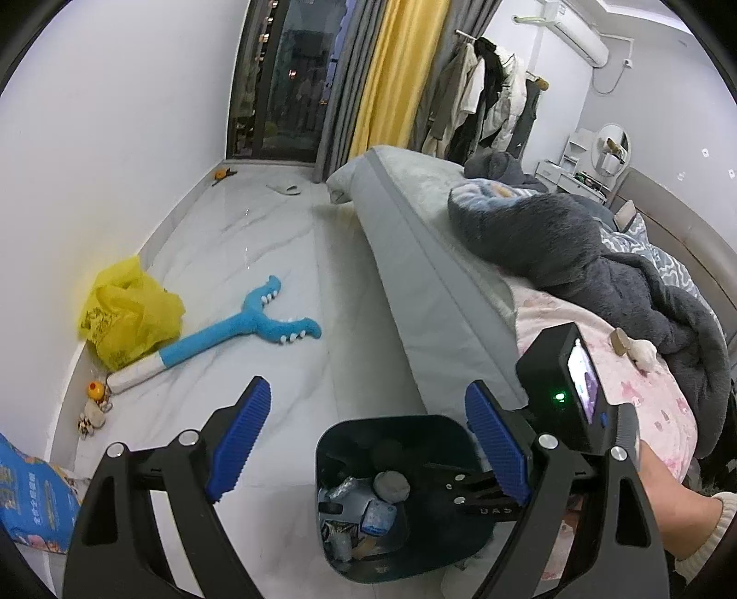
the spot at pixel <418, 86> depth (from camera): 144 centimeters
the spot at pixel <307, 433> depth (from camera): 59 centimeters
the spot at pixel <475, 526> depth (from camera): 29 centimeters
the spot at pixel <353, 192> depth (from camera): 111 centimeters
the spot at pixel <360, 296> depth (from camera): 99 centimeters
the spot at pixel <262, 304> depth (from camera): 83 centimeters
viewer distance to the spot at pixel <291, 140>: 193 centimeters
